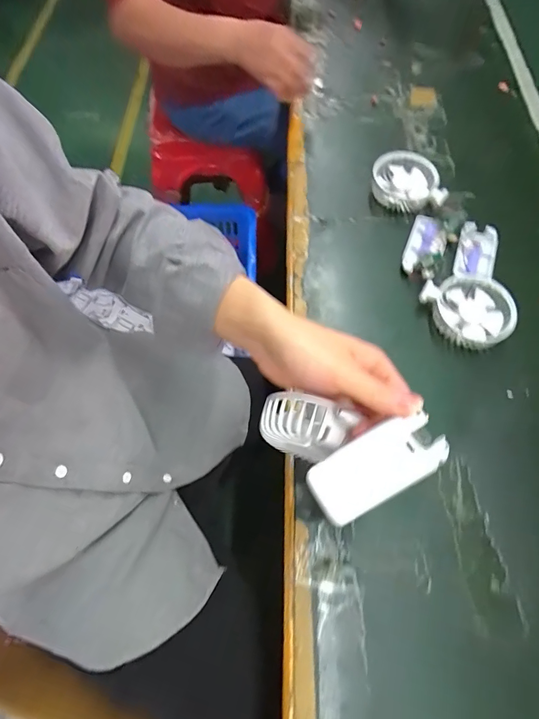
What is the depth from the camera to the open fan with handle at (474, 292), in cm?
51.0
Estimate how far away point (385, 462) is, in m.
0.269
